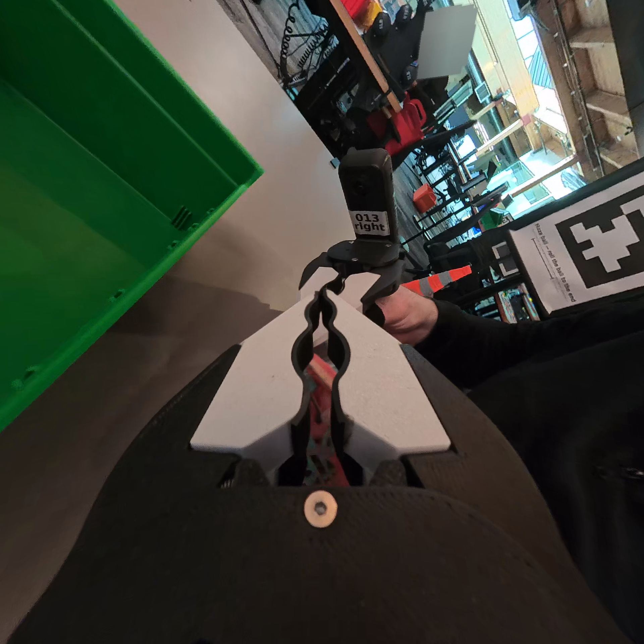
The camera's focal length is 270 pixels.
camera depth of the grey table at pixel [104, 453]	16 cm
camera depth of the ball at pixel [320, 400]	18 cm
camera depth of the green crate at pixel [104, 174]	22 cm
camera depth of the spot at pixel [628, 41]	263 cm
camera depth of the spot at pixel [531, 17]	472 cm
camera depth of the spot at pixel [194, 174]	22 cm
